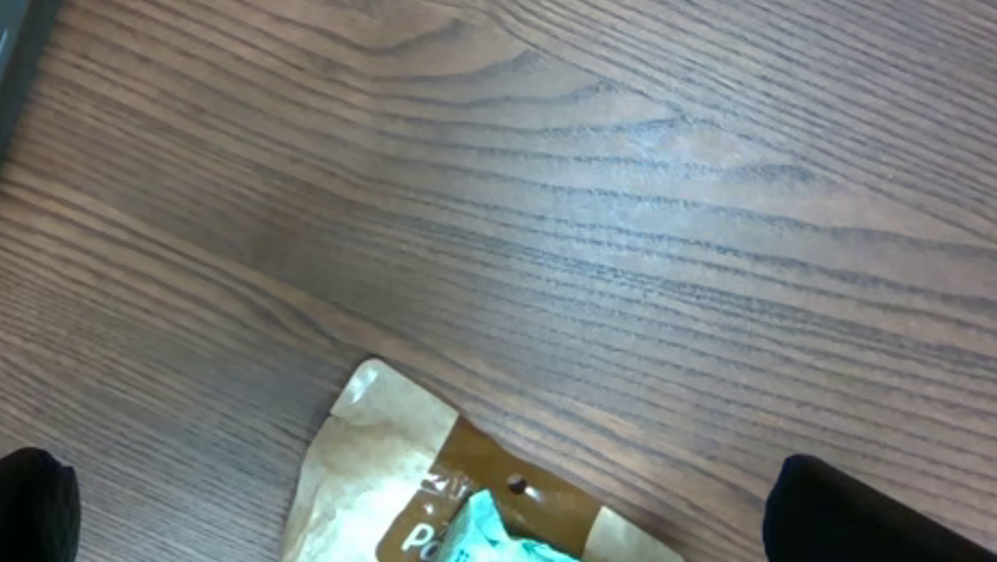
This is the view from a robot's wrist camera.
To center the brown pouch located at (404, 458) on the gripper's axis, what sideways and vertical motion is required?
left: 0.1 cm, down: 11.7 cm

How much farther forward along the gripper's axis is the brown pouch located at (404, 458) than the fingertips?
13.1 cm

